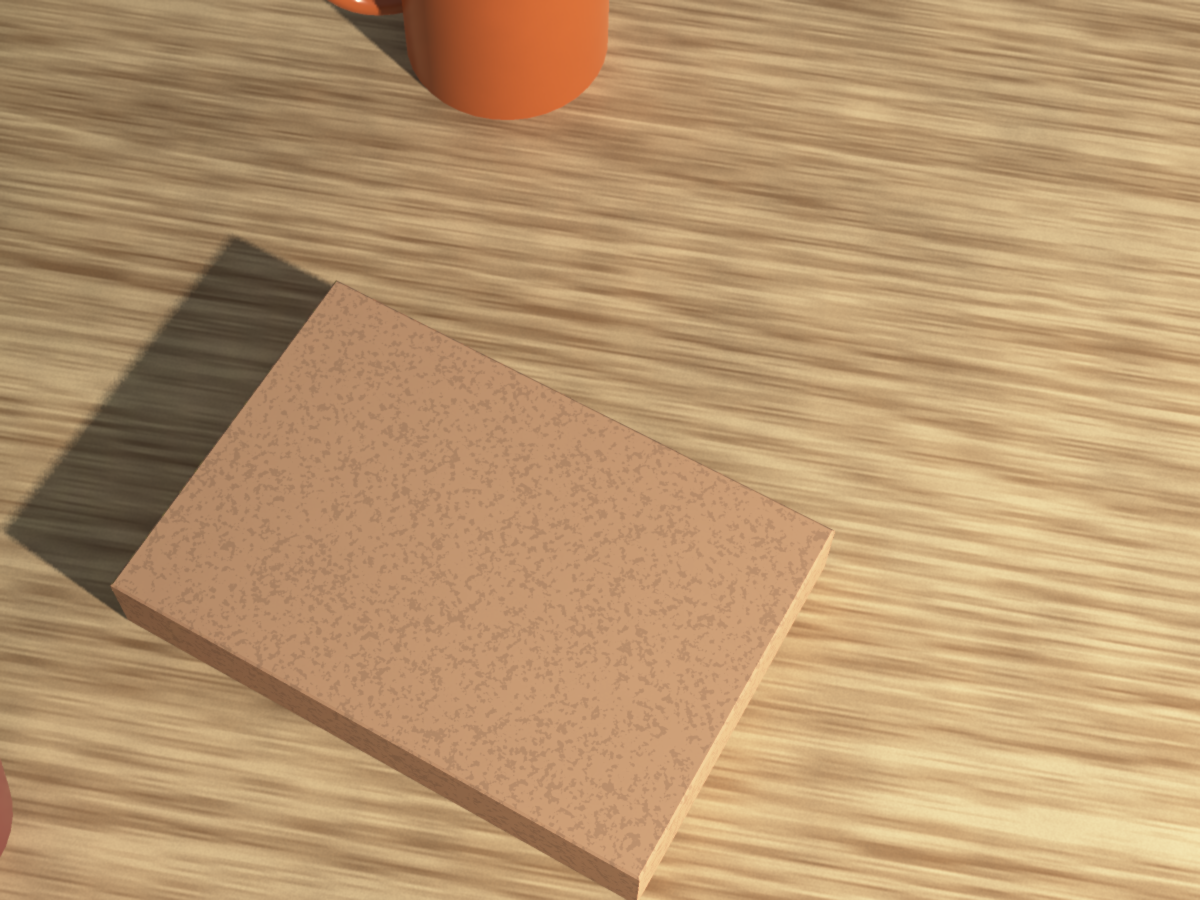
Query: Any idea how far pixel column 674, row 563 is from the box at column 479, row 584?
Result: 63 millimeters
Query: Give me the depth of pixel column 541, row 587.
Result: 626 millimeters
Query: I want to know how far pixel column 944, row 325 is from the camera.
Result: 709 millimeters
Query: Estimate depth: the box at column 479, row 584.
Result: 626 millimeters
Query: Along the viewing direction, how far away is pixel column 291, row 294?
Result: 710 millimeters
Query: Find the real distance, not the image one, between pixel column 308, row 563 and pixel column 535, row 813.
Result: 111 millimeters
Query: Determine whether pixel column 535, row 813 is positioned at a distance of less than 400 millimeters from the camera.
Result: No
